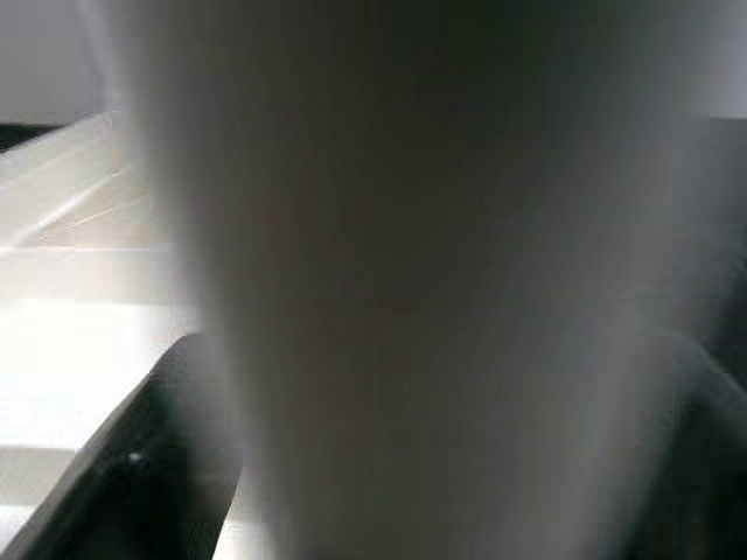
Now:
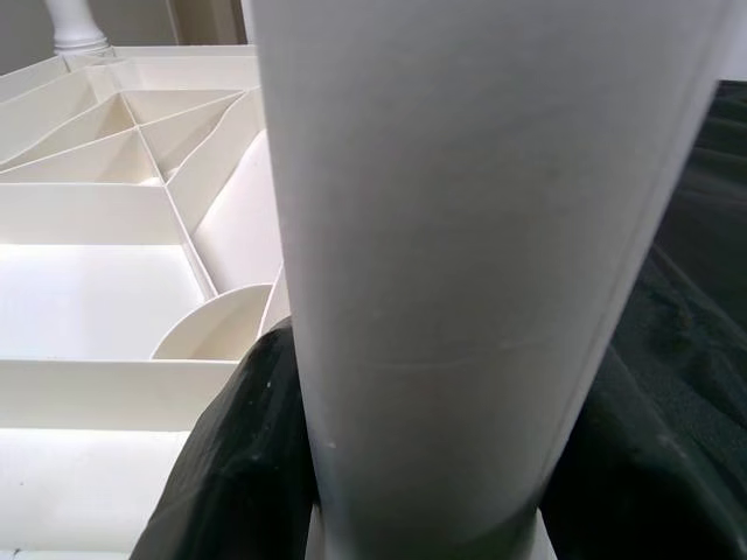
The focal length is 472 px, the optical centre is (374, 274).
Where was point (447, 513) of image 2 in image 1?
out of view
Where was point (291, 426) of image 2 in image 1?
on the gripper
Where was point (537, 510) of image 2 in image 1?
out of view
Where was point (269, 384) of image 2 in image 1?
on the gripper
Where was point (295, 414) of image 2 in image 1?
on the gripper
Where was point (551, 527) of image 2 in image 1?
out of view
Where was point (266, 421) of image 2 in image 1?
on the gripper
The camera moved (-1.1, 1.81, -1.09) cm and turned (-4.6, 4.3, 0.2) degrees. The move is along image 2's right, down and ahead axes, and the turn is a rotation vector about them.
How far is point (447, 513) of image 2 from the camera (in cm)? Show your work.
Match in image 1: out of view, so can't triangulate
Estimated depth ~ 5.7 cm
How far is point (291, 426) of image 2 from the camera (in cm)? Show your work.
Match in image 1: it moves with the camera, so can't triangulate
Estimated depth ~ 5.9 cm
